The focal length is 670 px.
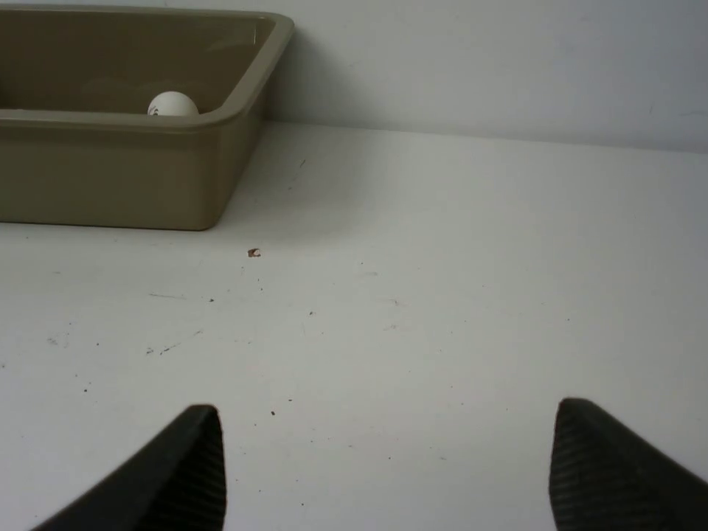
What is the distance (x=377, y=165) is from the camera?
1.744 feet

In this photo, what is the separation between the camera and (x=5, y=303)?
391mm

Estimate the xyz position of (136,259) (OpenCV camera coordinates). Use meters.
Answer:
(-0.137, -0.004, 0.426)

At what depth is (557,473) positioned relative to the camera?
11.5cm

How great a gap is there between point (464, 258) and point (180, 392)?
19.4 cm

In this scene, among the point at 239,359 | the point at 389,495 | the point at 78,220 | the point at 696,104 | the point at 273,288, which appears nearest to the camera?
the point at 389,495

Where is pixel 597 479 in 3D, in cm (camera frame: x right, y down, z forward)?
(3.6, 3.2, 9.8)

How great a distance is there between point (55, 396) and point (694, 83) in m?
0.50

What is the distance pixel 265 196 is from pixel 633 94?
0.999 ft

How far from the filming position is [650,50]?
0.52 meters

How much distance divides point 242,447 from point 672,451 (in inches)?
7.55

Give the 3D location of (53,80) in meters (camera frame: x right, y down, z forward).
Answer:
(-0.256, -0.157, 0.581)

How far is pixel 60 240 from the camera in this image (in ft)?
1.46

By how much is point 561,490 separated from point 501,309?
0.27 meters

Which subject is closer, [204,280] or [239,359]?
[239,359]

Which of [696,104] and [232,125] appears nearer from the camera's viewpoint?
[232,125]

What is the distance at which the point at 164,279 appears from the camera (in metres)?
0.41

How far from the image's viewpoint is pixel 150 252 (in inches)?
17.03

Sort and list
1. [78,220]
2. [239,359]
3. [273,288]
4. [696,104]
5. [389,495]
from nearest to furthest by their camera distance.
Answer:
[389,495], [239,359], [273,288], [78,220], [696,104]

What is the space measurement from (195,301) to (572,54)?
13.83 inches

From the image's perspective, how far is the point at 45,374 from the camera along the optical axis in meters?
0.34

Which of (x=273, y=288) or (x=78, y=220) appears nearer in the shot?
(x=273, y=288)

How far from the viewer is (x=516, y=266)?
415 millimetres
